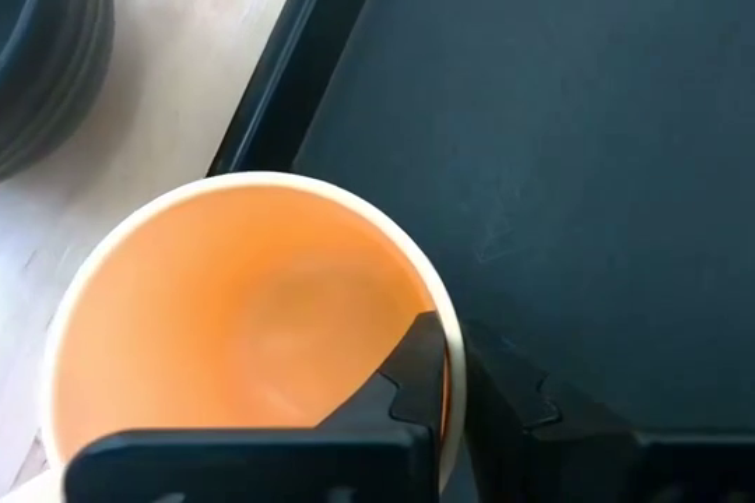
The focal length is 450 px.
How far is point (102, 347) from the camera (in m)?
0.108
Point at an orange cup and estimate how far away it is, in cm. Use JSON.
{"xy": [246, 295], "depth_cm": 13.8}
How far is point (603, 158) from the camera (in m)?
0.210
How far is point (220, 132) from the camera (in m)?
0.201
